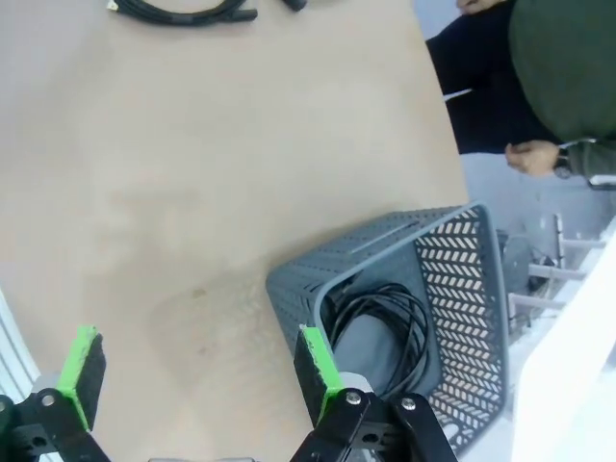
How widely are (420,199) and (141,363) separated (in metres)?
0.333

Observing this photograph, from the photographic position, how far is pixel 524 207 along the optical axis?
1.632m

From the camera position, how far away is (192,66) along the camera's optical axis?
0.334 meters

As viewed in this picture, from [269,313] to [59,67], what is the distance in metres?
0.336

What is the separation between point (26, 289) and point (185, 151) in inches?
8.56

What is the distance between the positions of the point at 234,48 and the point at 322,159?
158 millimetres

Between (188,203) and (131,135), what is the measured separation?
3.64 inches

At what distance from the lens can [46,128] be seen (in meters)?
0.267

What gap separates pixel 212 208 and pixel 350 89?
0.612 feet

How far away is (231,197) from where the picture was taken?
1.110 ft

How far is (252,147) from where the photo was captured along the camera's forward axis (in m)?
0.338

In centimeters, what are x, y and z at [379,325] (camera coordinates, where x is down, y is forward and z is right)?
(9.3, 37.5, 8.6)

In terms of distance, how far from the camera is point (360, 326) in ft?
1.197

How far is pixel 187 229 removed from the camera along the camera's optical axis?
0.338 meters

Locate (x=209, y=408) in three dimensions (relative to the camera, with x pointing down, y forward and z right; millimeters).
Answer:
(178, 339, -100)

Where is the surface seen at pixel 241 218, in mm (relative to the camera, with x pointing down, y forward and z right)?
(-23, 339, -60)

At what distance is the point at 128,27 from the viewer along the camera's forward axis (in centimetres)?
29.5

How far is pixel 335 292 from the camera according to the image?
1.130 feet
